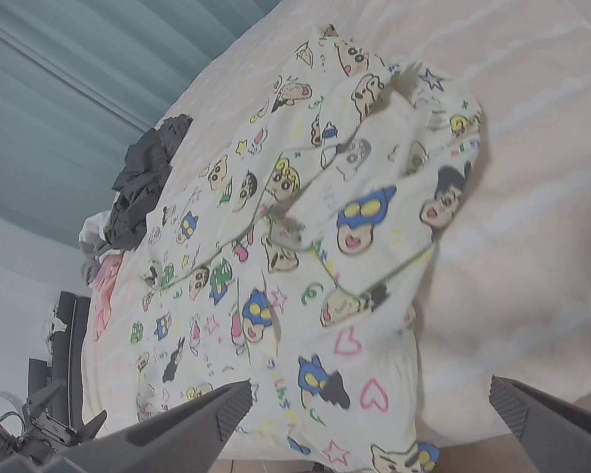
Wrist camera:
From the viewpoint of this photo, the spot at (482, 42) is 180 mm away.
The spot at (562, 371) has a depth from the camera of 84 mm.
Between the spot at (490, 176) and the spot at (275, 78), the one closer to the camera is the spot at (490, 176).
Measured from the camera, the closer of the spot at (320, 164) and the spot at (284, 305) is the spot at (284, 305).
